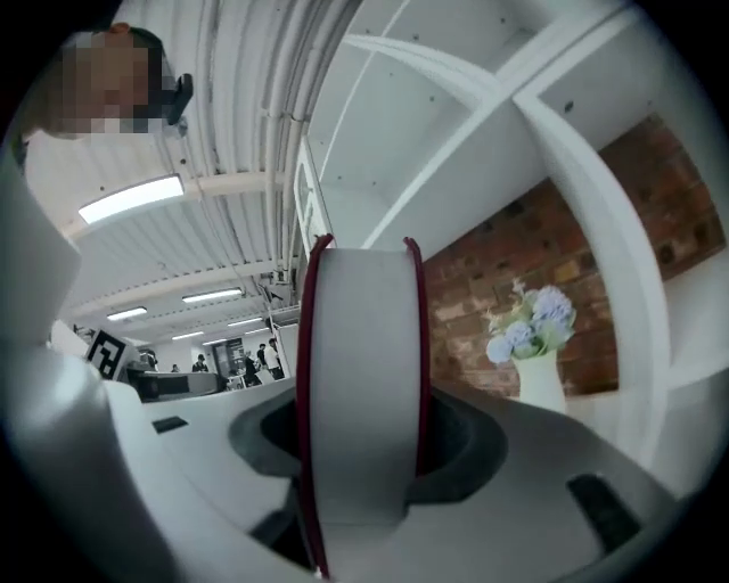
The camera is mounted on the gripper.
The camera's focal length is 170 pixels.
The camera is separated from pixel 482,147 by 13.1 cm.
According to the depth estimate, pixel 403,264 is 8.9 cm from the camera.
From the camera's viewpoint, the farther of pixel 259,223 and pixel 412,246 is pixel 259,223.
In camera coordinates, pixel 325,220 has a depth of 44.1 cm.
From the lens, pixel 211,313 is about 370.9 cm away.
